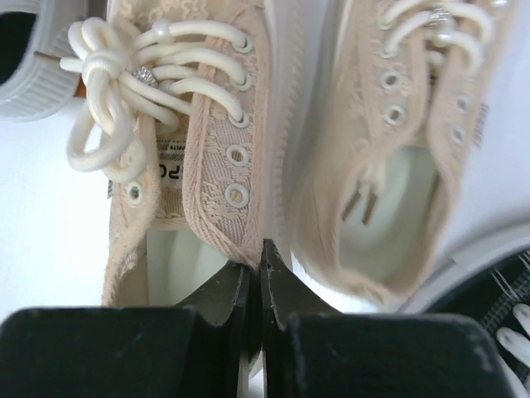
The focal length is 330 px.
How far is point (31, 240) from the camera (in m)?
0.252
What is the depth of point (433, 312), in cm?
20.6
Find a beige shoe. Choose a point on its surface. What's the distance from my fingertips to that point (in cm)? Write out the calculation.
Where the fingertips would meet: at (256, 245), depth ≈ 14.9 cm
Beige shoe: at (403, 130), depth ≈ 14.2 cm
Ahead = object depth − fingertip depth = 14.2 − 14.9 = -0.7 cm
Right of the fingertips ≈ 6.5 cm
Down from the fingertips ≈ -5.2 cm
Straight-line distance = √(ahead² + right² + down²) = √((-0.7)² + 6.5² + (-5.2)²) = 8.4 cm
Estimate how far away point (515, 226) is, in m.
0.212
